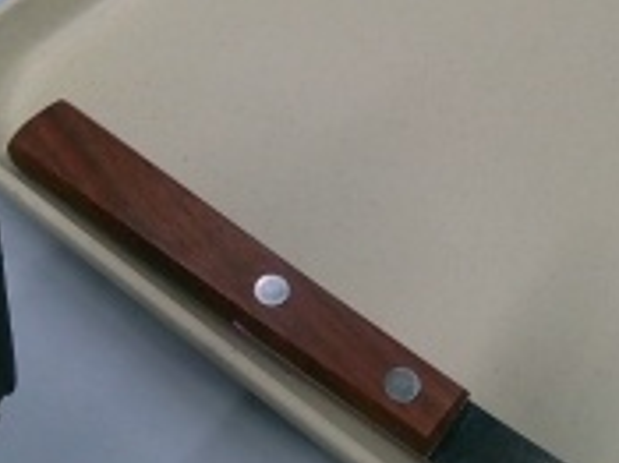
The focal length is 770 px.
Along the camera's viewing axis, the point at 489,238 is 15.5 centimeters out.
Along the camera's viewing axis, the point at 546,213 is 15.9 centimeters out.
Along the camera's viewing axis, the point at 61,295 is 14.6 centimeters out.
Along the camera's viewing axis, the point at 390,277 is 15.0 centimeters out.
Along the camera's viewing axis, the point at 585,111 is 17.4 centimeters out.
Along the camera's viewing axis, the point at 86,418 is 13.4 centimeters out.
